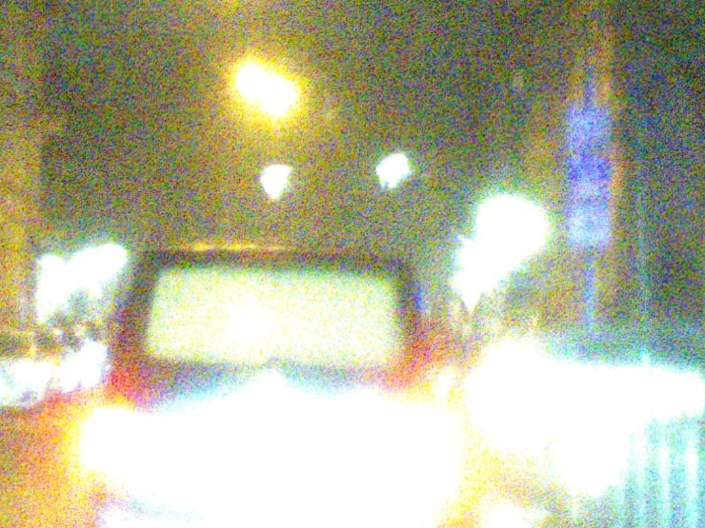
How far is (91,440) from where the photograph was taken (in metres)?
16.3

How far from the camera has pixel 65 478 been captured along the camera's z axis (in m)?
16.3

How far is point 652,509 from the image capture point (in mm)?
23274

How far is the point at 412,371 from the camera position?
1641 centimetres

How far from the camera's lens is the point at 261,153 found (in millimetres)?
16401

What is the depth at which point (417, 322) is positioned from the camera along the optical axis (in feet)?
54.3

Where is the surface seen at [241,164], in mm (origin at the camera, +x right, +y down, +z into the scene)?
(-559, -498, 16425)

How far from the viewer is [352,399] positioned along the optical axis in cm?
1641

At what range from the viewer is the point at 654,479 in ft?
76.8

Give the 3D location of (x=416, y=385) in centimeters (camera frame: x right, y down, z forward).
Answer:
(32, 61, 1633)

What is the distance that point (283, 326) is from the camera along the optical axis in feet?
54.0
